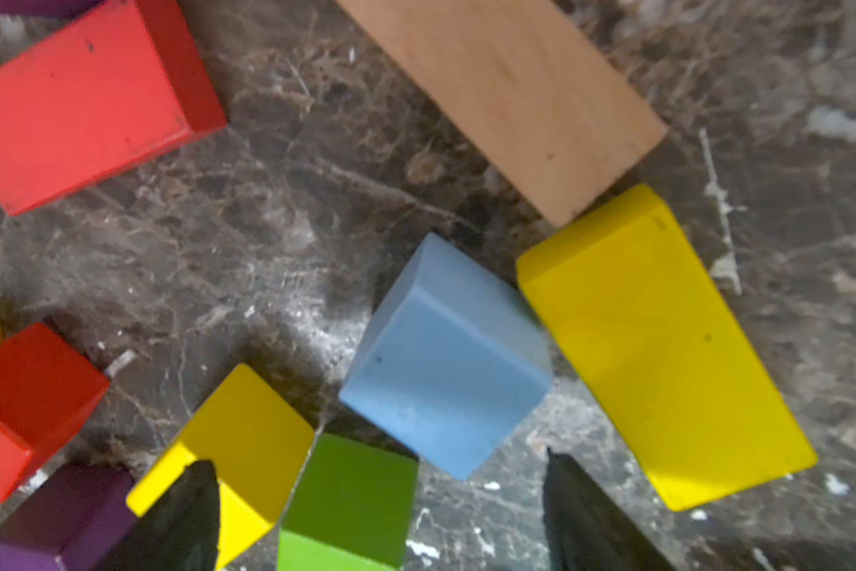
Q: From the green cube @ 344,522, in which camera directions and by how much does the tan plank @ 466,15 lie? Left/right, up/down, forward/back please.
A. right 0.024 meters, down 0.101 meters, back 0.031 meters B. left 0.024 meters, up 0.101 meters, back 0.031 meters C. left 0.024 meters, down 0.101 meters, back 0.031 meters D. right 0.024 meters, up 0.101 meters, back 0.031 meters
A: D.
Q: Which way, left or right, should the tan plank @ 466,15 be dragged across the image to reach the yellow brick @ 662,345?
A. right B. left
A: A.
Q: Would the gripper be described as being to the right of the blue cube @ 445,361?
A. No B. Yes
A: A.
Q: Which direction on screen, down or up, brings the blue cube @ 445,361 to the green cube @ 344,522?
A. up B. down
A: B.
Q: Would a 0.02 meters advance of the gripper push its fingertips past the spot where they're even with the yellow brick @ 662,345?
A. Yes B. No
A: A.
